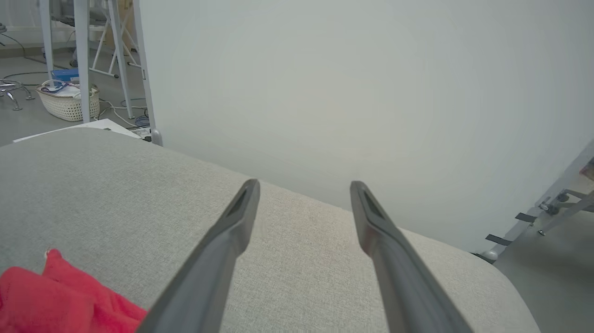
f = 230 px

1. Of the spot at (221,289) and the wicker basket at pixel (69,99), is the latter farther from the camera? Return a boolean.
true
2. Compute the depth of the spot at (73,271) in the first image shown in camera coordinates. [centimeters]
about 23.6 cm
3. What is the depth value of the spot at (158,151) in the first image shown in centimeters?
about 53.2 cm
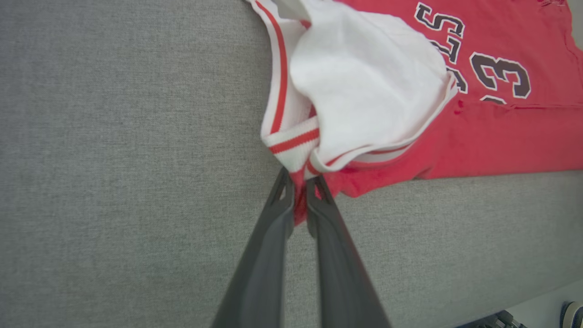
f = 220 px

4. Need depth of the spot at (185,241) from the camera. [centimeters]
about 13.9 cm
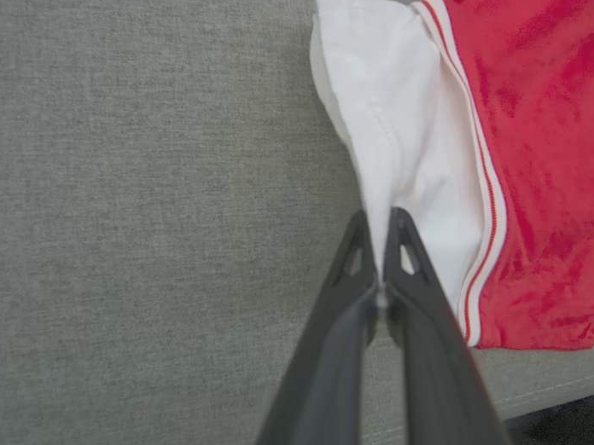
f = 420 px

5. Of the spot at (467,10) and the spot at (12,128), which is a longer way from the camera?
the spot at (467,10)
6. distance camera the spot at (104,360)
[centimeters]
about 17.0 cm
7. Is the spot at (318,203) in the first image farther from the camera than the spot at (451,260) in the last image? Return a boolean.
true
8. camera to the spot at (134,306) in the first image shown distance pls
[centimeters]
about 24.3 cm
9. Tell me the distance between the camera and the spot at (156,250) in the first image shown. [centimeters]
about 31.0 cm
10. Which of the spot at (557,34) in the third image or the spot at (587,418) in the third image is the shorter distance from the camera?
the spot at (557,34) in the third image
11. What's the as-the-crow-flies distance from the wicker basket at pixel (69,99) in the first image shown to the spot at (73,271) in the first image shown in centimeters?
about 149.4 cm
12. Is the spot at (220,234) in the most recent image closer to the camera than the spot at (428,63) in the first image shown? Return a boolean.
true
